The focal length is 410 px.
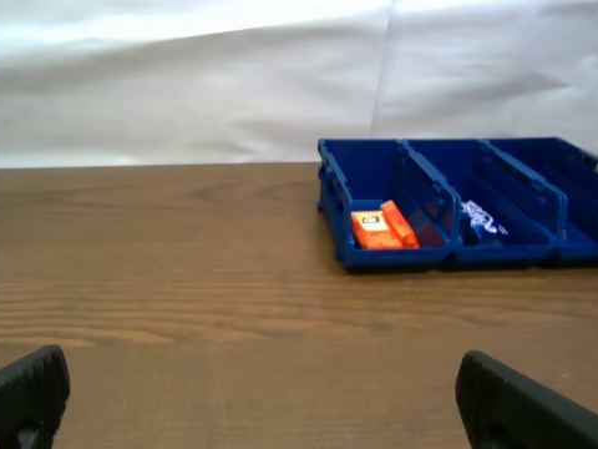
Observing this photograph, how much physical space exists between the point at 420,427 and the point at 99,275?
0.995 ft

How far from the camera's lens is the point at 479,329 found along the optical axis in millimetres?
349

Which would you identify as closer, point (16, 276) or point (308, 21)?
point (16, 276)

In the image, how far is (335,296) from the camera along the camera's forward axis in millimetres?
372

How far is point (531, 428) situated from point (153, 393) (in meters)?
0.257

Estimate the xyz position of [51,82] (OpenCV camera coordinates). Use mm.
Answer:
(-346, -199, 529)

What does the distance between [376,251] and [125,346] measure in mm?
230

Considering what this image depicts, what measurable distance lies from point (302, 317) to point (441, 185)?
178 millimetres

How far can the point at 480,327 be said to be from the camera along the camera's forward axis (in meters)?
0.352

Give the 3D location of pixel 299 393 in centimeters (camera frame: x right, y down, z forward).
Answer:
(0.0, 11.8, 28.3)

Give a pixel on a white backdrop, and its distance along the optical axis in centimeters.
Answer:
[238,75], 54.8 centimeters

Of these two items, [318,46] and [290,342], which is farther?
[318,46]

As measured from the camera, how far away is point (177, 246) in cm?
42.3

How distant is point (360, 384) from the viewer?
11.52 inches

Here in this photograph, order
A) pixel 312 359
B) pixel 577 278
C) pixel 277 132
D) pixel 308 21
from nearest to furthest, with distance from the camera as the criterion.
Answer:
1. pixel 312 359
2. pixel 577 278
3. pixel 308 21
4. pixel 277 132

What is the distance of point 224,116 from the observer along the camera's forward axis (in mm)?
575

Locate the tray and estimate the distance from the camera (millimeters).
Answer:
(512,251), 398 millimeters

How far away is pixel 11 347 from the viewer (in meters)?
0.292

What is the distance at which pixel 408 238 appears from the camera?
399 millimetres
